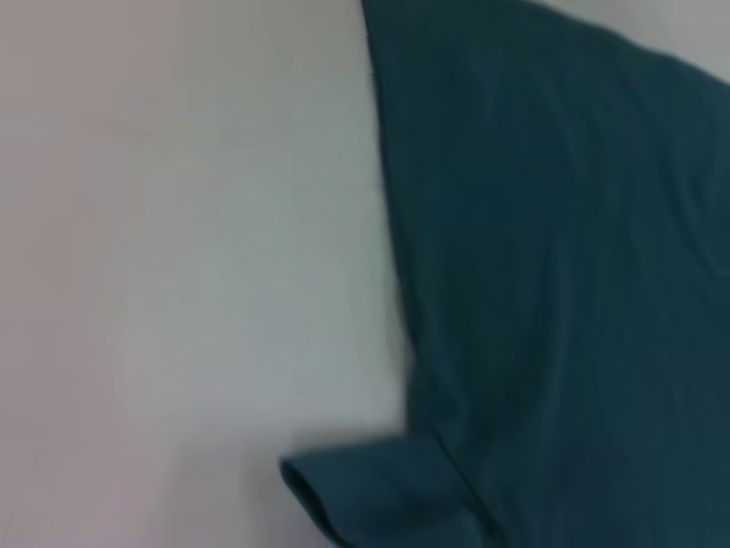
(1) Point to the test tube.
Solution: not in this picture
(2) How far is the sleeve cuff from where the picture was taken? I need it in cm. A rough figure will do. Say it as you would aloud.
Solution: twenty-seven centimetres
